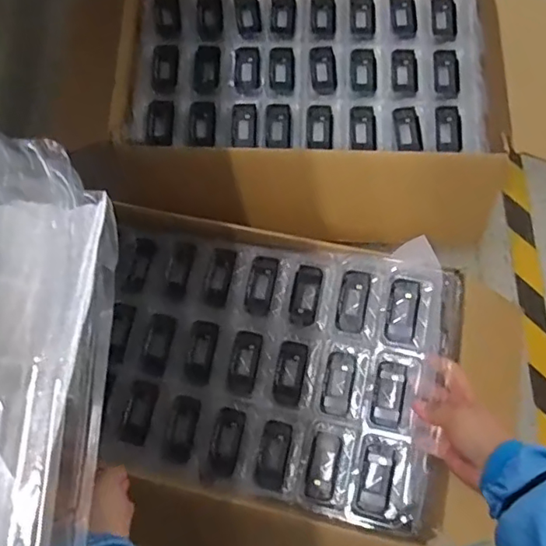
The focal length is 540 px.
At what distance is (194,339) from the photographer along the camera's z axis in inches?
27.04

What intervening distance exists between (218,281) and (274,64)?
33.9cm

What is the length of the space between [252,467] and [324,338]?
172 millimetres

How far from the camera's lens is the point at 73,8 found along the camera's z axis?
3.604ft

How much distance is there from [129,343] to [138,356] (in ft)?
0.07

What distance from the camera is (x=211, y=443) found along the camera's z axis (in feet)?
2.15

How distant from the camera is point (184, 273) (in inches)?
27.78

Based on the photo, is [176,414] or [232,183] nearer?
[176,414]

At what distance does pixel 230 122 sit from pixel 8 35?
25.44 inches

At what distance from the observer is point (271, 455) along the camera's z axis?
63.8 cm

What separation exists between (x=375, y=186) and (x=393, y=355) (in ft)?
0.84

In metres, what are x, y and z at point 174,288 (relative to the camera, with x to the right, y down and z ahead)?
(-0.129, 0.020, 0.705)

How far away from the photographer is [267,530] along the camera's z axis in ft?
1.95

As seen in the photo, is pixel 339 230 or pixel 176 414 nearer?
pixel 176 414

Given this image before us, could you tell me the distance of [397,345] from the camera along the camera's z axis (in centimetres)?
62.5

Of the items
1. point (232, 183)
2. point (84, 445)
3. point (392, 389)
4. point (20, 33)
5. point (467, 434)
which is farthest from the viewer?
point (20, 33)

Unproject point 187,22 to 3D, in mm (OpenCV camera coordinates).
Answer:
(-130, -377, 802)

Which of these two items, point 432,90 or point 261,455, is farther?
point 432,90

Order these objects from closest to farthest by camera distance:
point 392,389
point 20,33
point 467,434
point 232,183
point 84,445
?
point 84,445 < point 467,434 < point 392,389 < point 232,183 < point 20,33

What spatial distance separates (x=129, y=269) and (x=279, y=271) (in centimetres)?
20.6

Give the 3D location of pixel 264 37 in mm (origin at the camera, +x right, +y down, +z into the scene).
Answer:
(-12, -350, 792)

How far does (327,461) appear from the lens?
62.3 centimetres

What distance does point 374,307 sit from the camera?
0.64m
